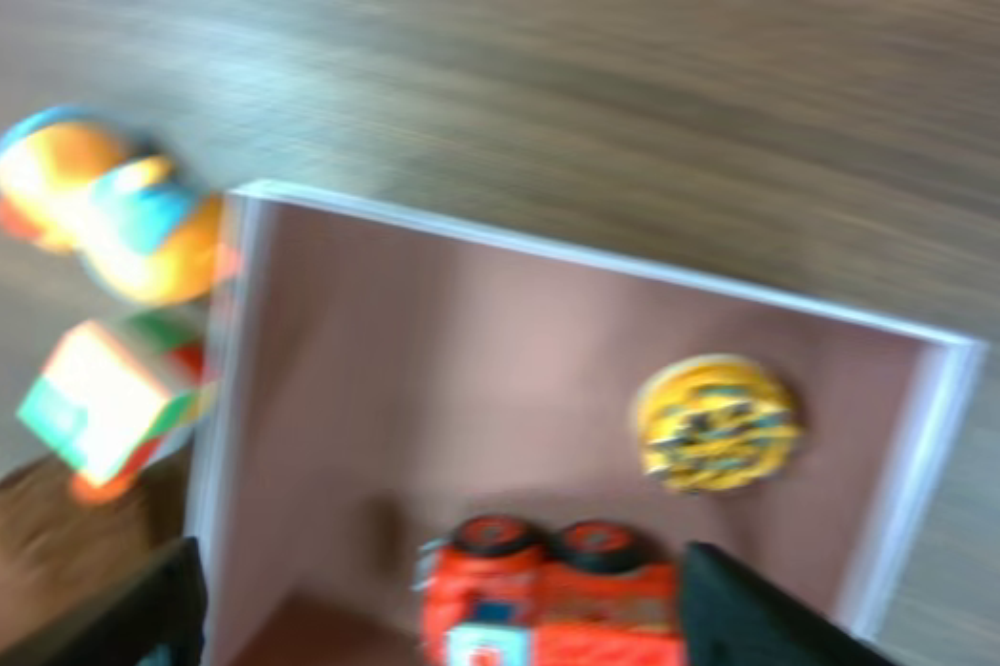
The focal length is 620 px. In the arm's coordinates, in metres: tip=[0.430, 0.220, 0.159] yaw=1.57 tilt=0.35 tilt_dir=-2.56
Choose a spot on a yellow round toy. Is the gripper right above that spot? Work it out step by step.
Yellow round toy: pixel (718, 432)
Going straight down, the gripper lands at: (529, 370)
Error right in the image: about 0.067 m
Error up in the image: about -0.012 m
Image right, in the arm's axes = (cos(yaw), sin(yaw)) = (cos(1.57), sin(1.57)) = (0.001, 1.000)
Image up, in the arm's axes = (-sin(yaw), cos(yaw)) = (-1.000, 0.001)
Move = error right * image right + error up * image up = 0.067 * (0.001, 1.000) + (-0.012) * (-1.000, 0.001) = (0.012, 0.067) m
Target = tip + move = (0.430, 0.220) + (0.012, 0.067) = (0.442, 0.287) m
Distance to move = sqrt(0.012^2 + 0.067^2) = 0.068 m
Lined up (within 0.02 m)? 0.068 >= 0.02, so no
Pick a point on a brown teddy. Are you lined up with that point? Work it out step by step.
Brown teddy: pixel (58, 546)
Going straight down, the gripper lands at: (529, 370)
Error right in the image: about -0.191 m
Error up in the image: about -0.075 m
Image right, in the arm's axes = (cos(yaw), sin(yaw)) = (cos(1.57), sin(1.57)) = (0.001, 1.000)
Image up, in the arm's axes = (-sin(yaw), cos(yaw)) = (-1.000, 0.001)
Move = error right * image right + error up * image up = -0.191 * (0.001, 1.000) + (-0.075) * (-1.000, 0.001) = (0.075, -0.191) m
Target = tip + move = (0.430, 0.220) + (0.075, -0.191) = (0.505, 0.029) m
Distance to move = sqrt(0.075^2 + (-0.191)^2) = 0.205 m
Lined up (within 0.02 m)? 0.205 >= 0.02, so no
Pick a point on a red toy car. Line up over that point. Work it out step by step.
Red toy car: pixel (550, 607)
Going straight down, the gripper lands at: (529, 370)
Error right in the image: about 0.013 m
Error up in the image: about -0.073 m
Image right, in the arm's axes = (cos(yaw), sin(yaw)) = (cos(1.57), sin(1.57)) = (0.001, 1.000)
Image up, in the arm's axes = (-sin(yaw), cos(yaw)) = (-1.000, 0.001)
Move = error right * image right + error up * image up = 0.013 * (0.001, 1.000) + (-0.073) * (-1.000, 0.001) = (0.073, 0.013) m
Target = tip + move = (0.430, 0.220) + (0.073, 0.013) = (0.503, 0.233) m
Distance to move = sqrt(0.073^2 + 0.013^2) = 0.074 m
Lined up before the move (within 0.02 m)? 0.074 >= 0.02, so no
